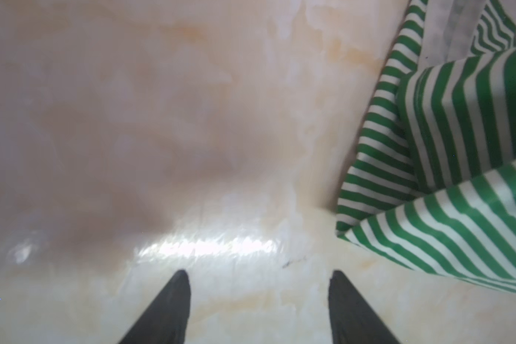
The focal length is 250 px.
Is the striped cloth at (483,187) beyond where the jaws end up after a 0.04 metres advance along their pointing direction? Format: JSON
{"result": false}
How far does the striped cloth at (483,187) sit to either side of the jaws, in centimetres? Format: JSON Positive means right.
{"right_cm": 9.1}
